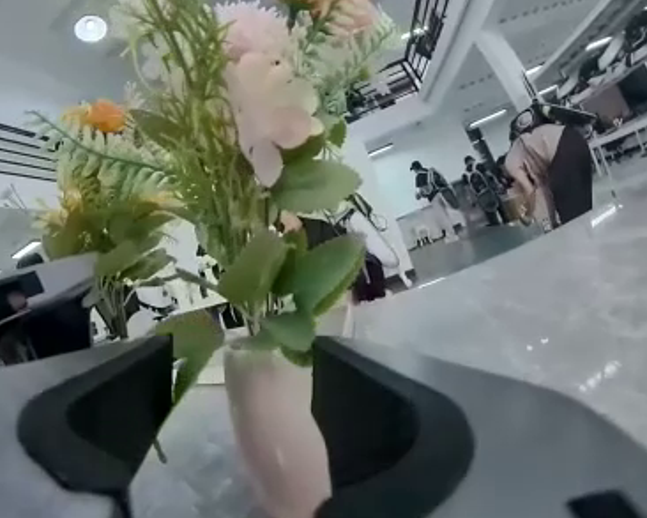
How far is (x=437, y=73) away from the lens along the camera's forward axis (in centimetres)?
322.0

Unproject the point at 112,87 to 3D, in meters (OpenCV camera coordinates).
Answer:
(-3.864, -3.170, 3.274)

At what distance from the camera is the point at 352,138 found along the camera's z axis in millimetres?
3409

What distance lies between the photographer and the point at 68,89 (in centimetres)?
241.6

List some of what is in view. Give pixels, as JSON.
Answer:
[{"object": "pale pink vase", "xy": [278, 434]}]

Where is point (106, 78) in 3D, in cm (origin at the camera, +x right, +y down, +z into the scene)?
(-389.7, -328.9, 310.9)

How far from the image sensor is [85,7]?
181.0cm

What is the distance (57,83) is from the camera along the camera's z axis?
220.5cm

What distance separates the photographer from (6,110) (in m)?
1.522

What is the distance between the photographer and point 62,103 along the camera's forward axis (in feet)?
7.832

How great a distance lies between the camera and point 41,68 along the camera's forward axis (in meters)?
1.859

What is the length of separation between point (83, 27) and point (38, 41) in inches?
51.91
